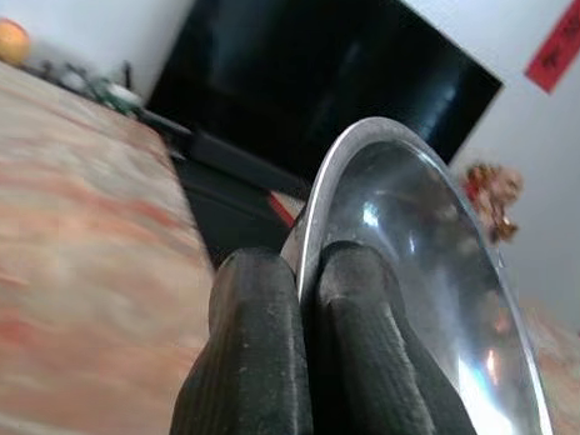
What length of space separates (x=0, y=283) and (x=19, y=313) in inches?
1.14

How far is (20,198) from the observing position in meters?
0.408

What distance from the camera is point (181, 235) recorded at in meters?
0.518

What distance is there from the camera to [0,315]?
275 millimetres

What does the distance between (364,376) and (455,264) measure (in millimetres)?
167

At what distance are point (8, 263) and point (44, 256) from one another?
3.0 cm

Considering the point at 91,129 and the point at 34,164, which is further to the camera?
the point at 91,129

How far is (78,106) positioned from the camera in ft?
2.441

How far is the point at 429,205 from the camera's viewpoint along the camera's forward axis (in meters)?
0.205

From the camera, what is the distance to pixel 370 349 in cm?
6.5

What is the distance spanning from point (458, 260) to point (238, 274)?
0.157 m

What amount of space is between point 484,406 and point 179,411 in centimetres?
18.5

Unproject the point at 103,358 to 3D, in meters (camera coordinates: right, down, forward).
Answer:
(-0.110, 0.083, 0.289)

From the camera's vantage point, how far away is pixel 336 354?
0.069m

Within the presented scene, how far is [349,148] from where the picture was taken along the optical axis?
0.131m

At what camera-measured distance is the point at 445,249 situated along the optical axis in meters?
0.215

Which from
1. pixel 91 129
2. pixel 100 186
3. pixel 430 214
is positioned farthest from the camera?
pixel 91 129

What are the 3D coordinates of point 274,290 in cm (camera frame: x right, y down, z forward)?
(-0.2, 1.1, 7.7)

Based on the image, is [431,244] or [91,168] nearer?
[431,244]

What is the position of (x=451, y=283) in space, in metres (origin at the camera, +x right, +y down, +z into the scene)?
(0.069, 0.028, 0.218)

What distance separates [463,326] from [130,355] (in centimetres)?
19.6

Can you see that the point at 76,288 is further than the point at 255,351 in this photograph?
Yes

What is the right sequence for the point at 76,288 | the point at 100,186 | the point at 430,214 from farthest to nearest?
1. the point at 100,186
2. the point at 76,288
3. the point at 430,214
